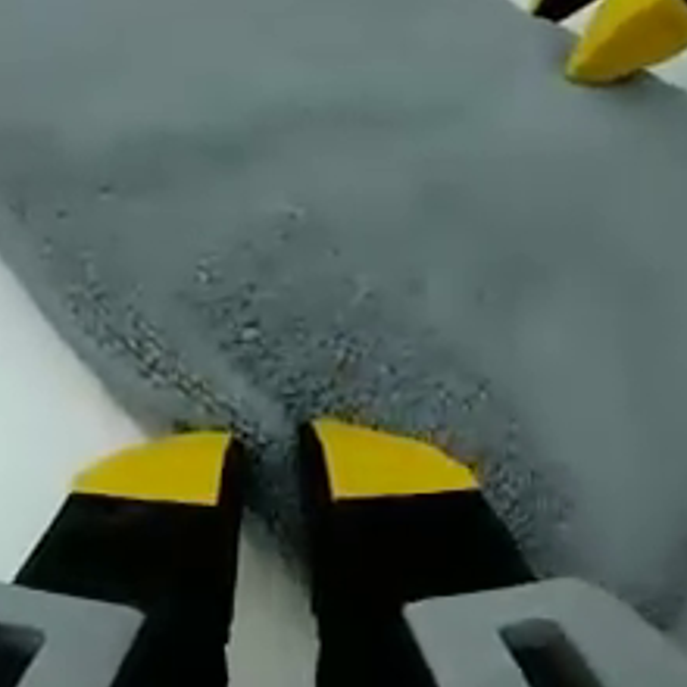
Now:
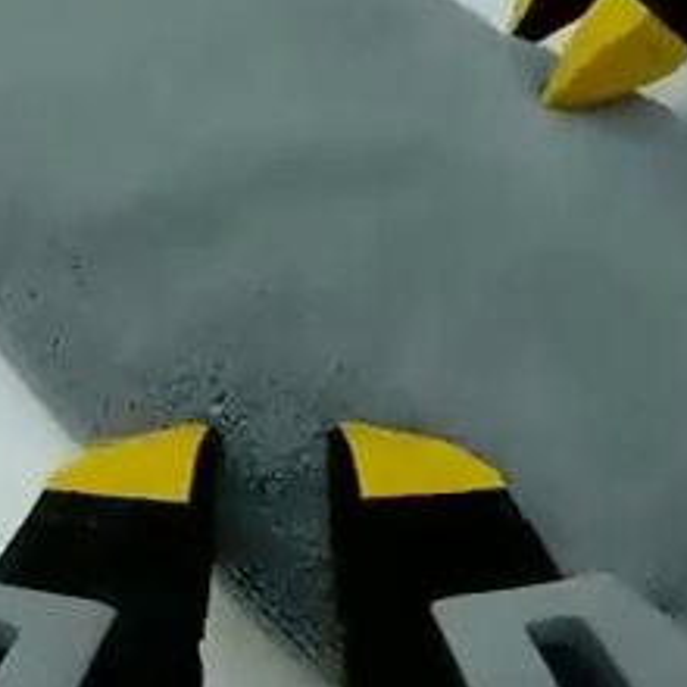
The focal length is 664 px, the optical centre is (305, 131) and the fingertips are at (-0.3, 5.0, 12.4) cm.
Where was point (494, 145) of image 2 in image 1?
[516, 113]
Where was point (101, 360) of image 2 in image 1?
[128, 281]
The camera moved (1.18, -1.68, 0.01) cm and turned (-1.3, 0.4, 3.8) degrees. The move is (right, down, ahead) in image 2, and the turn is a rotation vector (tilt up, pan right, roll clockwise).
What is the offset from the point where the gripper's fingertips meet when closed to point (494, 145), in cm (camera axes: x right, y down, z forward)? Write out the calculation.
In image 1: (516, 113)
Lens distortion: small
Without the rotation = (516, 113) rotated by (1.3, -0.4, -3.8) degrees = (509, 84)
Shift in y = 84 - 145 = -61 px
Pixels from centre = 84 - 131 = -47 px
Depth = (focal length × move down - pixels from centre × move ahead) / shift = (664 × (-1.68) - (-47) × 0.01) / (-61) = (-1115.52 - (-0.47)) / (-61) = -1115.05 / (-61) = 18.3 cm
Right of the camera ≈ 5.4 cm
Down from the camera ≈ 0.4 cm
Offset = (right, down, depth) - fingertips = (5.4, 0.4, 18.3) - (-0.3, 5.0, 12.4) = (5.7, -4.6, 5.9) cm
Between the fingers? no
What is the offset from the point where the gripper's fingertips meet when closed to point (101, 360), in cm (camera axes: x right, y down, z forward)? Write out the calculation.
In image 1: (128, 281)
Lens distortion: too large to triangulate
Depth ≈ 13.2 cm
Right of the camera ≈ -4.4 cm
Down from the camera ≈ 4.9 cm
Offset = (right, down, depth) - fingertips = (-4.4, 4.9, 13.2) - (-0.3, 5.0, 12.4) = (-4.1, -0.1, 0.8) cm
Between the fingers? maybe
